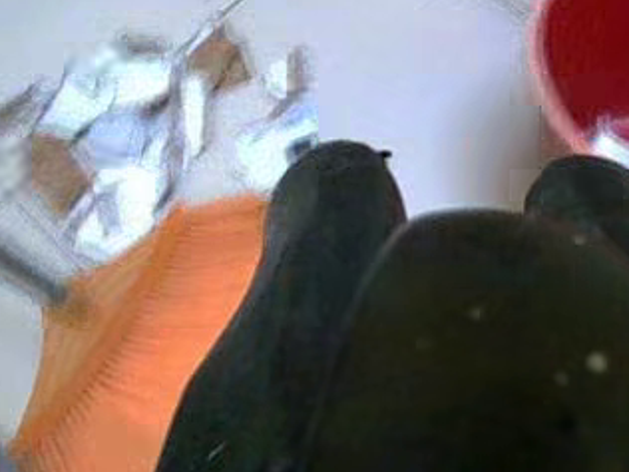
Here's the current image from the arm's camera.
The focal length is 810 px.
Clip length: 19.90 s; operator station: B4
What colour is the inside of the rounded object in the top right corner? It is deep red.
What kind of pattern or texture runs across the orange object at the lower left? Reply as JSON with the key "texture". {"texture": "fine parallel lines or ridges"}
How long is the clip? The clip is 19.90 s long.
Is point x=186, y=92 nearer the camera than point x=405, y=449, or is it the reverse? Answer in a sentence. Pretty sure it's point x=405, y=449.
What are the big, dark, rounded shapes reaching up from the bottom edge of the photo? The gripper's fingers
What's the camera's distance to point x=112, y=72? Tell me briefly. 102.3 cm from the camera.
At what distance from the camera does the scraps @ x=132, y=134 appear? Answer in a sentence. The depth is 98.3 cm.
